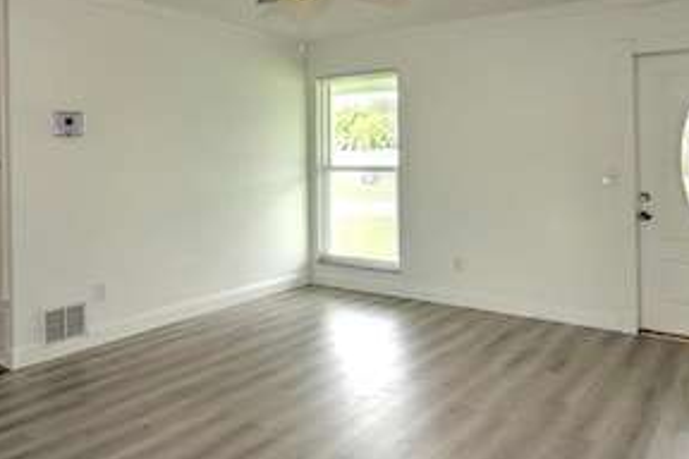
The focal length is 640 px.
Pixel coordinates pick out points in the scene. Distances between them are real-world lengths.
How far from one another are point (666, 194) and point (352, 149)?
9.05 feet

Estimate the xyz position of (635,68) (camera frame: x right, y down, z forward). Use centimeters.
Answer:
(217, -127, 509)

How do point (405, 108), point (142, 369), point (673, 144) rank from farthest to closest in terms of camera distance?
point (405, 108)
point (673, 144)
point (142, 369)

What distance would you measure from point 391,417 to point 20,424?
1952 millimetres

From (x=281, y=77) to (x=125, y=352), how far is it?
10.1 feet

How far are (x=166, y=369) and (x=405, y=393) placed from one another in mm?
1516

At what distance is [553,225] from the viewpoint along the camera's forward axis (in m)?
5.50

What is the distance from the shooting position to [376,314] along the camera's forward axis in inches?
222

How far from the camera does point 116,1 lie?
14.5 feet

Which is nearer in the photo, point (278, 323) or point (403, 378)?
point (403, 378)

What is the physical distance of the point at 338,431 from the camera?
3.39m

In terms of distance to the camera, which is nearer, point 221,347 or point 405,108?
point 221,347

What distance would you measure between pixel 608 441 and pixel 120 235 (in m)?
3.35

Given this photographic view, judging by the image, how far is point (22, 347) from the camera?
13.4 feet

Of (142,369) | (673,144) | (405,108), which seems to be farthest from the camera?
(405,108)

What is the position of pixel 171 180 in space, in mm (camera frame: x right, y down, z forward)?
(-1455, -416, 5095)

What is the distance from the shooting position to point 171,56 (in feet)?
16.3

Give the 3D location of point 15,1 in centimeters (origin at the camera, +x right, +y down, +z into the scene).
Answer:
(-217, -150, 377)

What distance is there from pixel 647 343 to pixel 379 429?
2560 mm

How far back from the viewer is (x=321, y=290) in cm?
653

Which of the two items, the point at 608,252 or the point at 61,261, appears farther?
the point at 608,252

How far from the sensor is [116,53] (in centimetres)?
452

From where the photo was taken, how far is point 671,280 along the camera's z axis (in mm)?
5210
